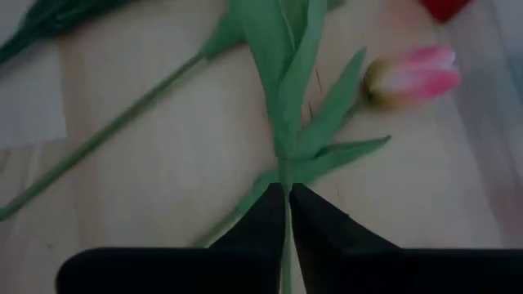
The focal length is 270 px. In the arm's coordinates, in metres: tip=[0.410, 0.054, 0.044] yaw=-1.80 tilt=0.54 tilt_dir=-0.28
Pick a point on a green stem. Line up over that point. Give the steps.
Green stem: at (288, 155)
Going straight down, the gripper lands at: (278, 194)
Offset right in the picture ≈ 0.006 m
Offset up in the picture ≈ 0.023 m
Picture right, in the arm's axes = (cos(yaw), sin(yaw)) = (cos(-1.80), sin(-1.80)) = (-0.227, -0.974)
Picture up, in the arm's axes = (-sin(yaw), cos(yaw)) = (0.974, -0.227)
Move = offset right · picture right + offset up · picture up = 0.006 · (-0.227, -0.974) + 0.023 · (0.974, -0.227) = (0.021, -0.011) m
Target = tip + move = (0.410, 0.054) + (0.021, -0.011) = (0.431, 0.043) m
Length of the move = √(0.021² + (-0.011)²) = 0.024 m
Already lined up (within 0.02 m)? 0.024 ≥ 0.02, so no
